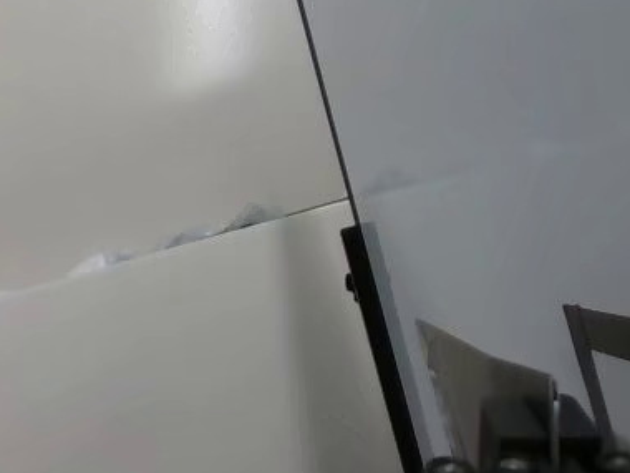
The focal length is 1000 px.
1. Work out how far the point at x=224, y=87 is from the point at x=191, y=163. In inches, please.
4.0 inches.
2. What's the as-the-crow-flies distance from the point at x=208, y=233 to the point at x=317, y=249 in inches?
5.1 inches.
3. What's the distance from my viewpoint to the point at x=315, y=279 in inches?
41.1 inches.
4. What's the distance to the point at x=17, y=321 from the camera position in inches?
41.7 inches.
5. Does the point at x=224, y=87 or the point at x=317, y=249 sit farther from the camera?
The point at x=224, y=87.
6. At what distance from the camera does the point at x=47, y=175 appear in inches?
47.7 inches.
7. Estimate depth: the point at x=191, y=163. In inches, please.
47.4 inches.
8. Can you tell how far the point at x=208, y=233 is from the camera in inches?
43.2 inches.
